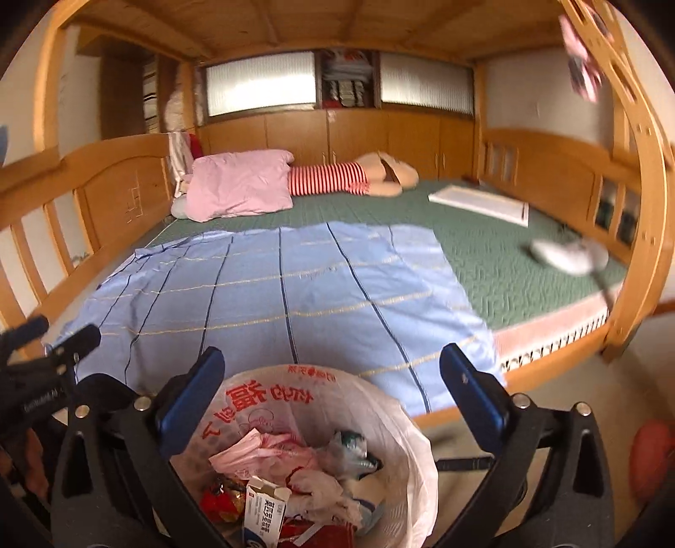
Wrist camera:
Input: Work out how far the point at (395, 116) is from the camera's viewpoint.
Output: 141.9 centimetres
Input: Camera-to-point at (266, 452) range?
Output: 25.3 centimetres
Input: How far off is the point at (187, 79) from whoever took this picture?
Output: 109.4 centimetres
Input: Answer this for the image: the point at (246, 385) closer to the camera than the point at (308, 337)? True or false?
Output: true
